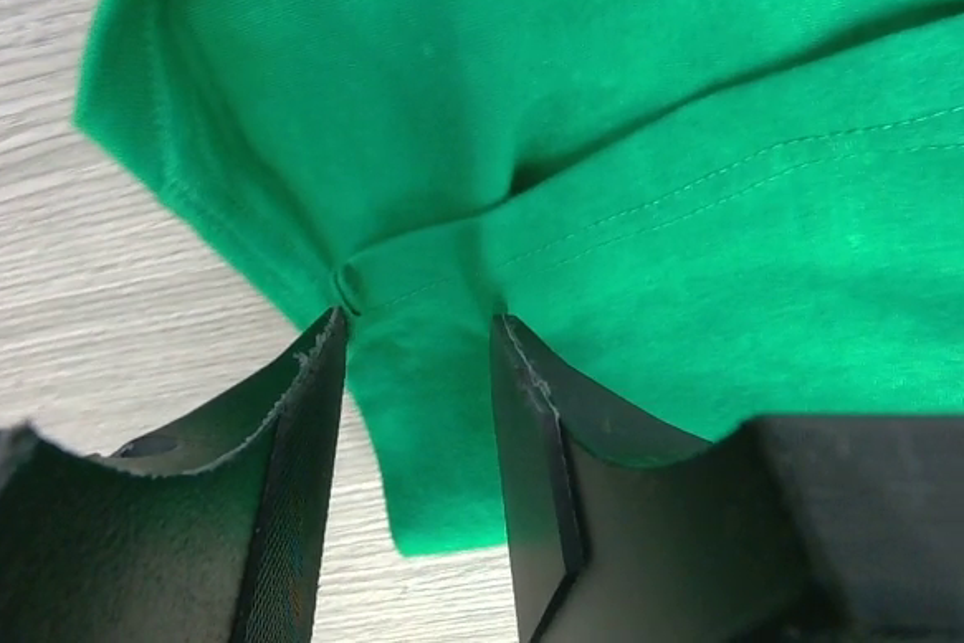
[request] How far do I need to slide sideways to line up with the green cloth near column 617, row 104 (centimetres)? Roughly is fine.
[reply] Right 4 centimetres
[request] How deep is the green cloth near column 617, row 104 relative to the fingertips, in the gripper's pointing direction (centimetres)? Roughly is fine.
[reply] About 2 centimetres
